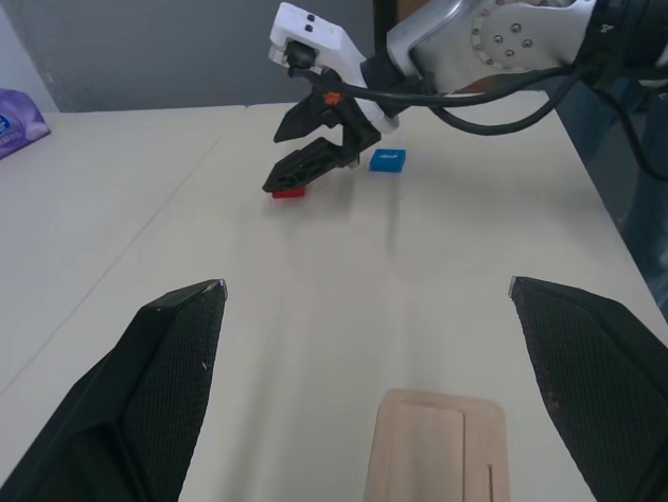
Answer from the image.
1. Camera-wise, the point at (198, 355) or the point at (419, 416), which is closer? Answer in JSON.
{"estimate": "point at (198, 355)"}
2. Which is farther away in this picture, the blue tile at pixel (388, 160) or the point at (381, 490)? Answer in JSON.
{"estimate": "blue tile at pixel (388, 160)"}
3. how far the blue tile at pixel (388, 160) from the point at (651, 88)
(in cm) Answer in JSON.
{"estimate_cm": 21.0}
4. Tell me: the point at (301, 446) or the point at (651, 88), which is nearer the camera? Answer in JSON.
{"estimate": "point at (301, 446)"}
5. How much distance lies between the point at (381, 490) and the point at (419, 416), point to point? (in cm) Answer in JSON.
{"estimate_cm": 4.3}
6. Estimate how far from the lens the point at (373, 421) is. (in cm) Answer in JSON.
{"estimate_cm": 22.2}
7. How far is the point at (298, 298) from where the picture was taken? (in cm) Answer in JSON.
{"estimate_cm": 30.1}
